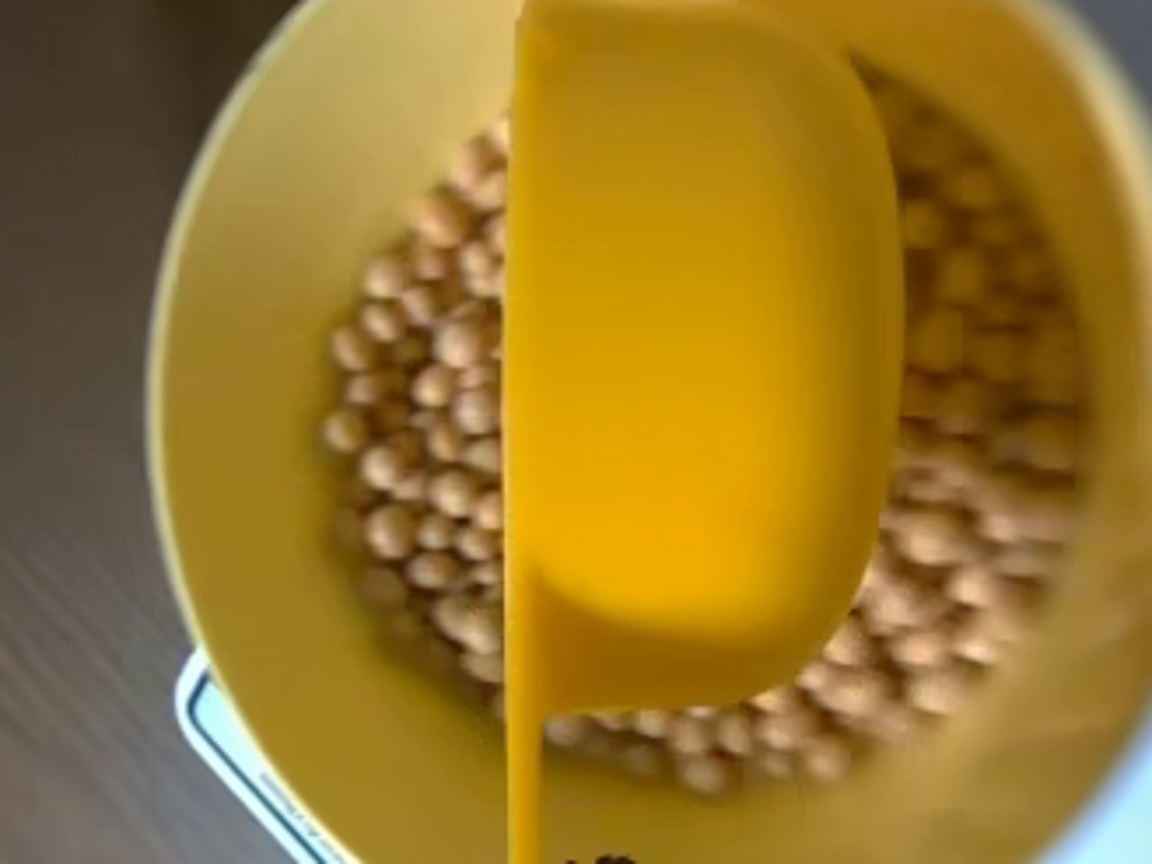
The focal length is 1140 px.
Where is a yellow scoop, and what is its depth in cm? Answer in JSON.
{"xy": [705, 285], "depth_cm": 8.6}
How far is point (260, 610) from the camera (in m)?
0.155
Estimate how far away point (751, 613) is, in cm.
9.1
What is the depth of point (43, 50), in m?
0.248
